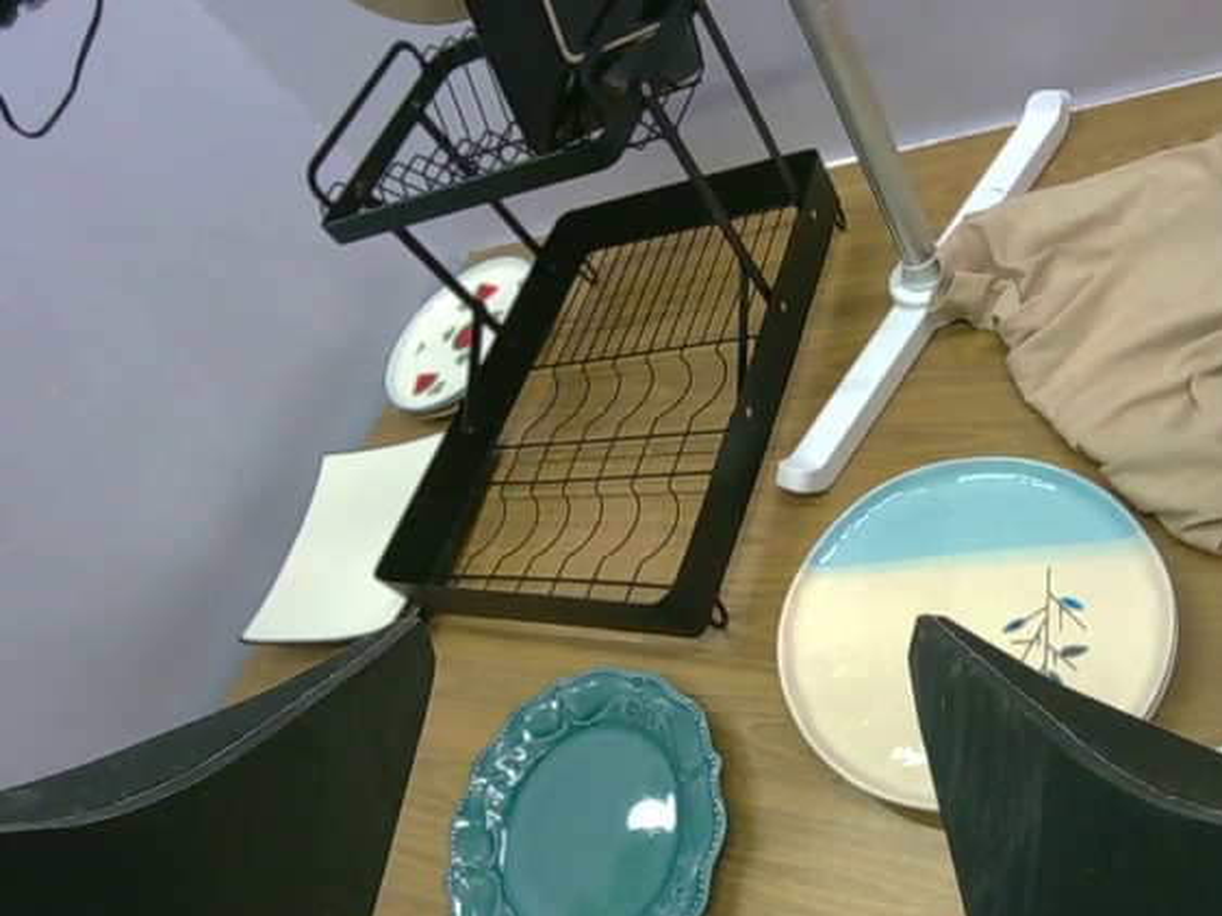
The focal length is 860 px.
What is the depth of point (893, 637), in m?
0.480
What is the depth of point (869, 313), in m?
0.643
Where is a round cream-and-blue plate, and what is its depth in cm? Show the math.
Location: (1014, 548)
Endpoints: (786, 700), (1150, 540)
Size in pixels = √((1150 - 786)² + (700 - 540)²) = 398 px
Physical size ≈ 20.8 cm
Distance = focal length · physical size / size in pixels = 860 · 20.8 / 398 = 44.9 cm
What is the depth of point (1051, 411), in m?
0.507
